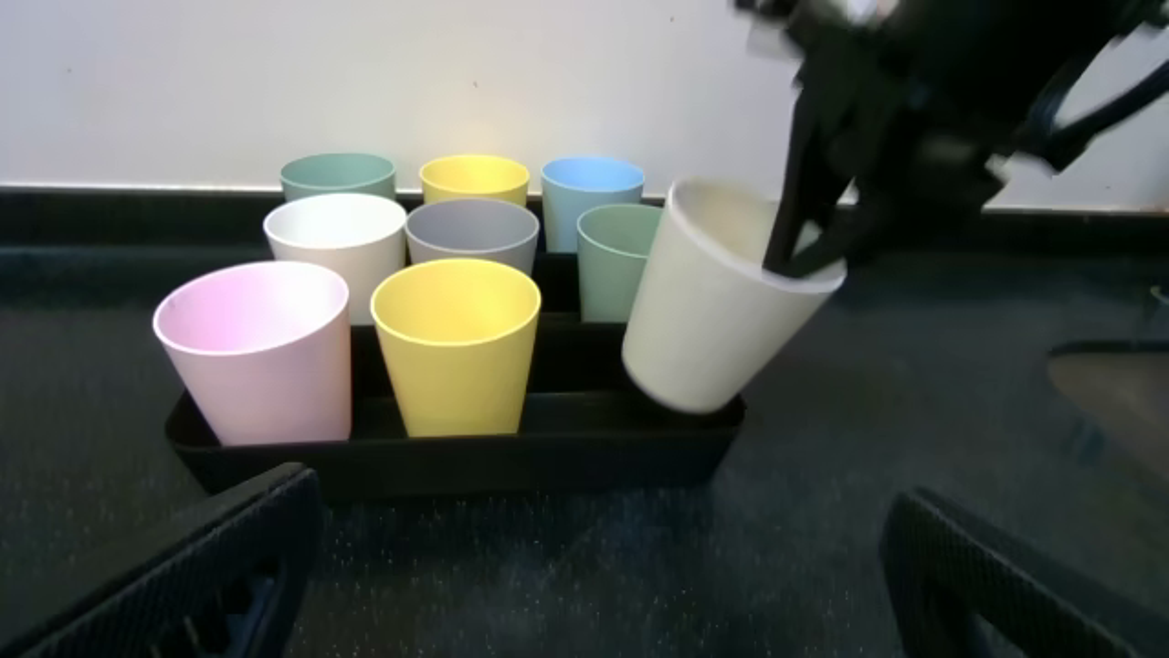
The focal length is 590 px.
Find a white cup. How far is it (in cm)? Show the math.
Location: (720, 291)
Edge pixels: (653, 244), (773, 354)
Apparent span = √((773 − 653)² + (354 − 244)²) = 163 px
True span ≈ 6.7 cm
Distance from the camera = focal length × true span ÷ apparent span = 590 × 6.7 ÷ 163 = 24.3 cm
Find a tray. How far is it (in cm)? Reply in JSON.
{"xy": [547, 456], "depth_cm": 26.4}
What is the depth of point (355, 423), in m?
0.314
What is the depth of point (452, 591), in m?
0.238
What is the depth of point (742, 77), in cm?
45.2
